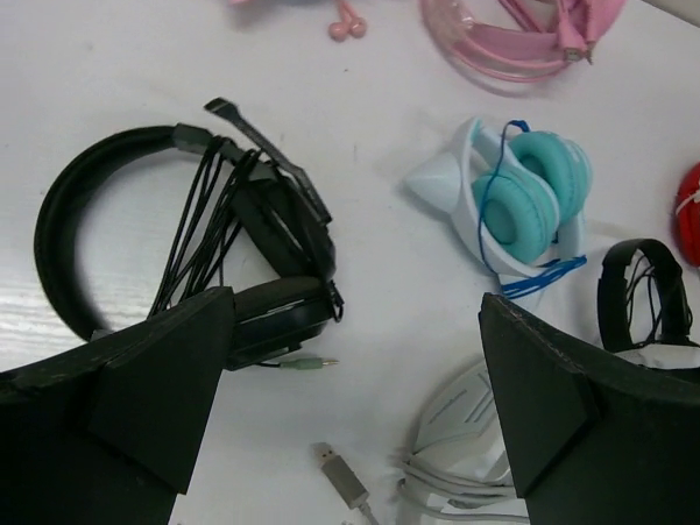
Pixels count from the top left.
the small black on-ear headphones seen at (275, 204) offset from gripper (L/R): 5.8cm to the left.
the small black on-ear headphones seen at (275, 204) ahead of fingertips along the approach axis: 12.8cm.
